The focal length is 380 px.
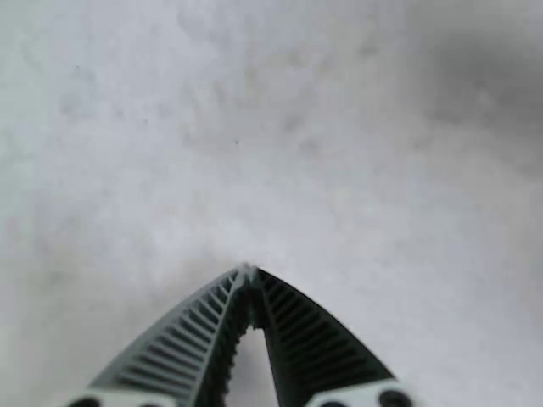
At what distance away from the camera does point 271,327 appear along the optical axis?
10.4cm

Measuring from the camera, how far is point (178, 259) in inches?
5.84

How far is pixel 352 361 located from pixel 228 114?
10.5 cm

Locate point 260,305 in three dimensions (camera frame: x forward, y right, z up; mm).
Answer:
(116, -4, -31)

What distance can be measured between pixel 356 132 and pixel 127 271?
104mm

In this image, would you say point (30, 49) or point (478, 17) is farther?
point (30, 49)

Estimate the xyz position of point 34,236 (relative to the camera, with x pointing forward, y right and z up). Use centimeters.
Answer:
(16.1, -10.0, -1.3)

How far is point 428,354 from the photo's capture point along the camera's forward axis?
0.130m

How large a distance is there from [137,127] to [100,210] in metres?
0.038

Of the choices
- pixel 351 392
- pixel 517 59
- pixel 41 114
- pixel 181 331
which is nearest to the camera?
pixel 351 392

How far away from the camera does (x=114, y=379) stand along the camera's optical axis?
8.4 cm

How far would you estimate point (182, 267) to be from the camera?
0.484ft

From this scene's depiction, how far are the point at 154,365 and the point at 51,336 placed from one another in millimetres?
89

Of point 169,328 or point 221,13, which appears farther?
point 221,13

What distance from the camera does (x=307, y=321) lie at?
0.103m

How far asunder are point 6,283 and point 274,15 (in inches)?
6.20

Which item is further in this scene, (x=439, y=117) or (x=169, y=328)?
(x=439, y=117)

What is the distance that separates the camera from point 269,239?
14.4 cm

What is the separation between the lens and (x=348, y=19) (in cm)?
15.4

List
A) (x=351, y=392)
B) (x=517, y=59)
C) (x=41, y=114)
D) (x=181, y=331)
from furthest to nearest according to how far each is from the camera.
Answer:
(x=41, y=114) > (x=517, y=59) > (x=181, y=331) > (x=351, y=392)

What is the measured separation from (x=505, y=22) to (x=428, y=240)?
8.8 centimetres

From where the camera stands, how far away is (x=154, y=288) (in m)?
0.148

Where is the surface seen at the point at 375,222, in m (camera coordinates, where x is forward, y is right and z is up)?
(0.139, 0.037, -0.007)
